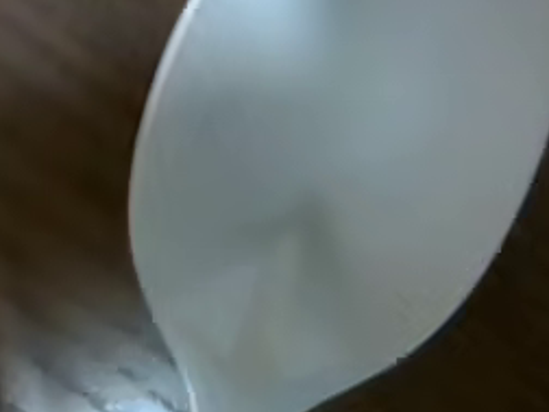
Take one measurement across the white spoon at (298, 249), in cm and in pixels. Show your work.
Actual size ≈ 3.8 cm
Edge pixels: (129, 200), (465, 299)
Size in pixels = √((465 - 129)² + (299 - 200)²) = 350 px
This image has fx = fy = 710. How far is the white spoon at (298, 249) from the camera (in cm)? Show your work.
Depth = focal length × actual size / size in pixels = 710 × 3.8 / 350 = 7.7 cm
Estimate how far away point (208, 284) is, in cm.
8.1
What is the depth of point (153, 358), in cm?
8.9
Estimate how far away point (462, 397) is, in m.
0.090
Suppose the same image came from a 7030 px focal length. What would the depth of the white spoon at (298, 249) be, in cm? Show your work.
Depth = focal length × actual size / size in pixels = 7030 × 3.8 / 350 = 76.3 cm
